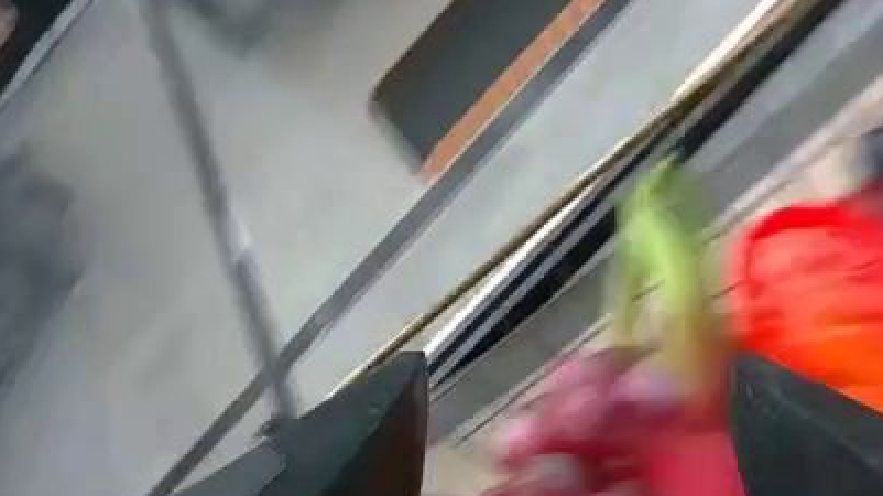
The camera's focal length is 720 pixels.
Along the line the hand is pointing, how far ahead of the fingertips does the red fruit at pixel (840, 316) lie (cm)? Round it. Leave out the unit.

7

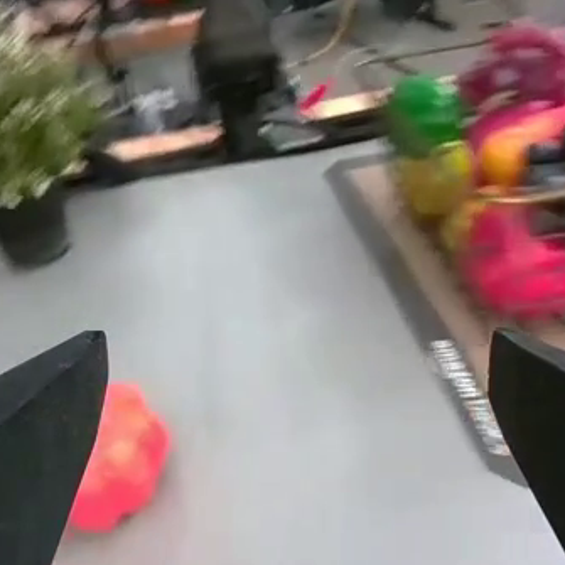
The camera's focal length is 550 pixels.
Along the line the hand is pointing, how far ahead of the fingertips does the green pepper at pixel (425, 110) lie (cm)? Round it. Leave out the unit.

37

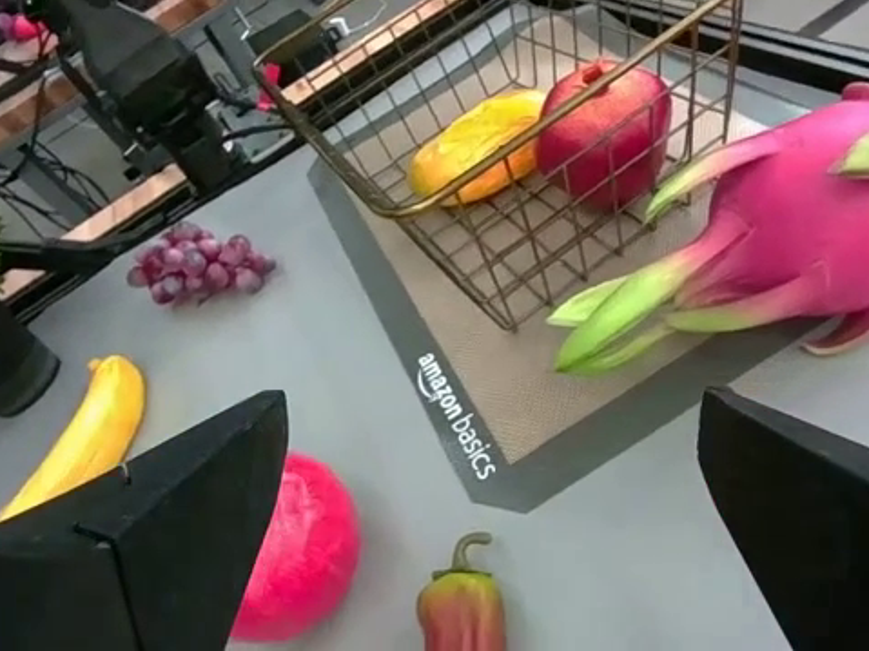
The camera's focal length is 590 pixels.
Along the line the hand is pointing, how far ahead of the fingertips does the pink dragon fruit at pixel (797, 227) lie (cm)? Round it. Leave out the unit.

13

